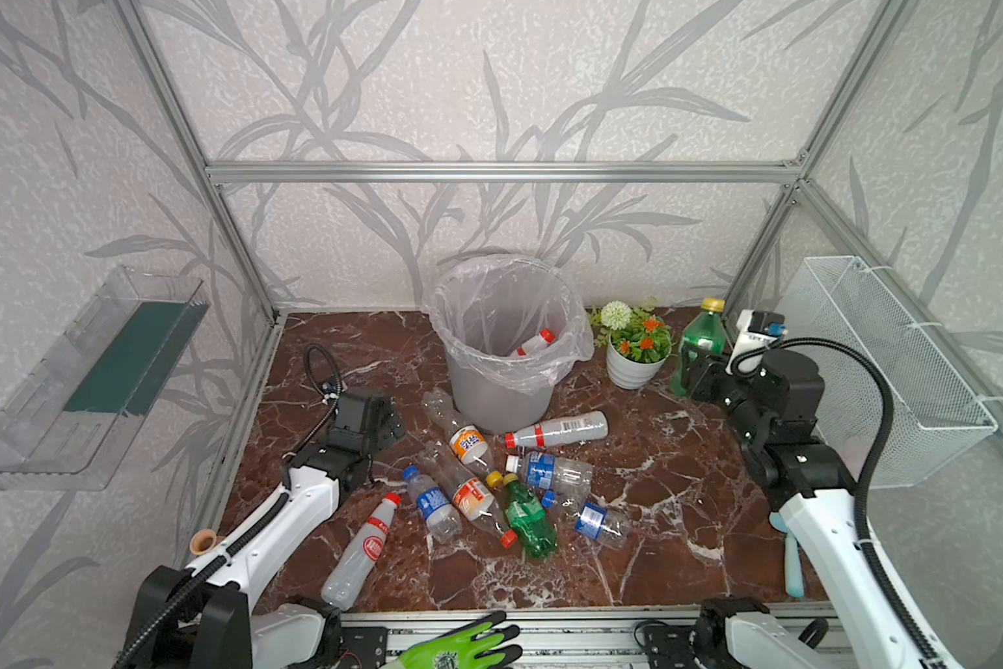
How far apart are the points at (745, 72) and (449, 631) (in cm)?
108.1
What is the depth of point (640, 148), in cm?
95.3
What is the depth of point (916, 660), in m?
0.39
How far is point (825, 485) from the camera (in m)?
0.50
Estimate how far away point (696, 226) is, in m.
1.09
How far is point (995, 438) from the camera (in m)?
0.60
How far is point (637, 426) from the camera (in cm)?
102.1
